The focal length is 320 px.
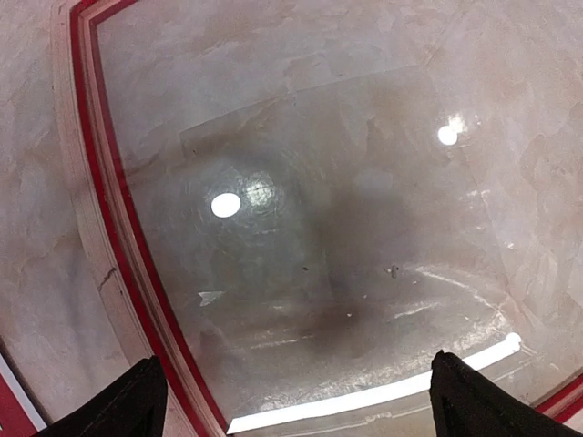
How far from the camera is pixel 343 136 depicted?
13.0 centimetres

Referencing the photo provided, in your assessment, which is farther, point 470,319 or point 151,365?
point 470,319

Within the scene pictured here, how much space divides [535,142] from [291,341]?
152 mm

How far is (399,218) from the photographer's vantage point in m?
0.129

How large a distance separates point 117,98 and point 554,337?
0.259m

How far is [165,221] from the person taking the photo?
134 mm

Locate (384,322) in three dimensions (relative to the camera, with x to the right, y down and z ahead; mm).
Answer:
(40, 44, 130)

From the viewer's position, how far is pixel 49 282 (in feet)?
0.454

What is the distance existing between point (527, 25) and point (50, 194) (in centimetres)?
28.1

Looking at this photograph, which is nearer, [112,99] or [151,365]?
[151,365]

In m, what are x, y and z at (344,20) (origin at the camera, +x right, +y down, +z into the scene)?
(0.025, -0.093, 0.130)

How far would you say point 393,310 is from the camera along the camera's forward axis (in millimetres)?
129

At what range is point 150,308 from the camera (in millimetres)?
130

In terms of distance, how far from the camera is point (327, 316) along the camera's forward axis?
0.131 meters

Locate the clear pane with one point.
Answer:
(346,228)

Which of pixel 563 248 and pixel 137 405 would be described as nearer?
pixel 137 405

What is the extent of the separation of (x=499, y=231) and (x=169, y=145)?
6.09 inches

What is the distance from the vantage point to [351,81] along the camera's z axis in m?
0.130
